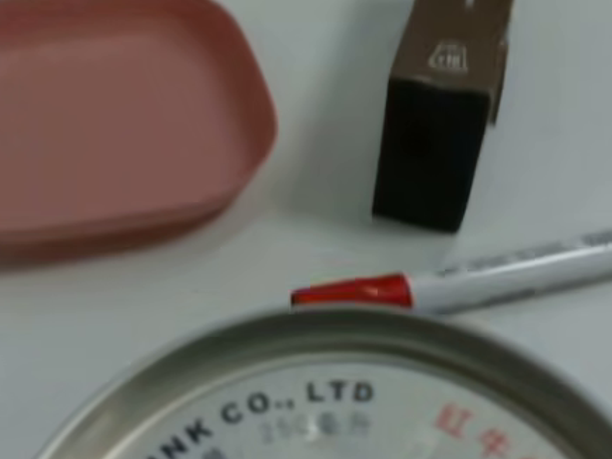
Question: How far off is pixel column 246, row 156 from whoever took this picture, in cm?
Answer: Approx. 40.5 cm.

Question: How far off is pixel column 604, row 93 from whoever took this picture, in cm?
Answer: Approx. 45.0 cm.

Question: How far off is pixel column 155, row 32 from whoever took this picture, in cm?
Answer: Approx. 46.7 cm.

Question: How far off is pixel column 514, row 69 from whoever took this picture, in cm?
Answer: Approx. 46.0 cm.

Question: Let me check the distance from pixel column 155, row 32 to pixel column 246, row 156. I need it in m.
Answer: Approx. 0.108 m.

